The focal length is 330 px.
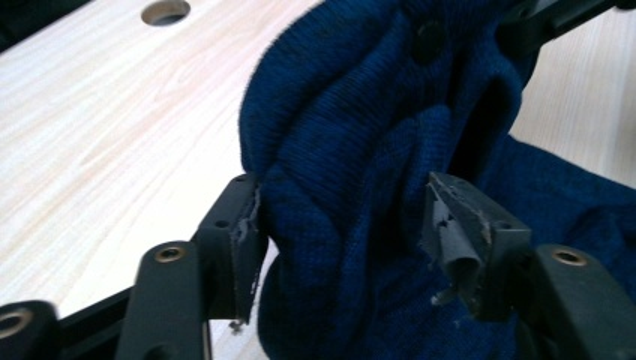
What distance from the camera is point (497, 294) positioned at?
73mm

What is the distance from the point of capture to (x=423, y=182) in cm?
10.5

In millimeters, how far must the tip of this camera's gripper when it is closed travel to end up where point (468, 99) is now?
66

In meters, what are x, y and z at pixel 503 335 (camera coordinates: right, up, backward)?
(0.095, -0.079, -0.165)

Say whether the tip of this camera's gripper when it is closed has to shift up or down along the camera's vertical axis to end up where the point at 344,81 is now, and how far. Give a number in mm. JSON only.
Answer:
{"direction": "up", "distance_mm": 38}

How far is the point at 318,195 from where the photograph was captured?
0.092 meters

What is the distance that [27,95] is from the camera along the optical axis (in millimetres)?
273

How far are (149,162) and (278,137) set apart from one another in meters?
0.166

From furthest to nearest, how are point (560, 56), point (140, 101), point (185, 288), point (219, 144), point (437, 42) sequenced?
point (560, 56), point (140, 101), point (219, 144), point (437, 42), point (185, 288)

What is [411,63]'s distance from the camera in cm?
11.2

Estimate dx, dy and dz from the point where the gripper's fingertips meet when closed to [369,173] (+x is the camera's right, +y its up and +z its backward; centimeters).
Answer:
(0.8, 1.0, 0.0)

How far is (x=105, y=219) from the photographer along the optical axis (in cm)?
21.0

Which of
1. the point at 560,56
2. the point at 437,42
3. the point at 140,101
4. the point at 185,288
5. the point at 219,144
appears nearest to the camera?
the point at 185,288

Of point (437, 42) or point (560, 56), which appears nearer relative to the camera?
point (437, 42)

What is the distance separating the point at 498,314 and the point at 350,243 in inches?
1.67

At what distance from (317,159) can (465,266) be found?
2.07 inches

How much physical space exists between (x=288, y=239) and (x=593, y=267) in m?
0.066

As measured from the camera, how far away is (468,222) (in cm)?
7.9

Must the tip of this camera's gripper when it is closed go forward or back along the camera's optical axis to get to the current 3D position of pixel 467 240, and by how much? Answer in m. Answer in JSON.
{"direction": "back", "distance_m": 0.035}

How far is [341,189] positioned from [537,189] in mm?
173

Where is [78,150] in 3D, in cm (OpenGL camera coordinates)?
(-17.8, 2.2, -24.1)

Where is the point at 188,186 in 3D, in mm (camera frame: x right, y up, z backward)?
(-89, -4, -223)

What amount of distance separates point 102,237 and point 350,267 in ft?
0.577

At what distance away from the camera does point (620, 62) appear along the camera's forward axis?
288 millimetres

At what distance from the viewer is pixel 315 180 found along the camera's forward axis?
0.098 meters

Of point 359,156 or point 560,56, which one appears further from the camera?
point 560,56

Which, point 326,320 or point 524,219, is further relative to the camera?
point 524,219
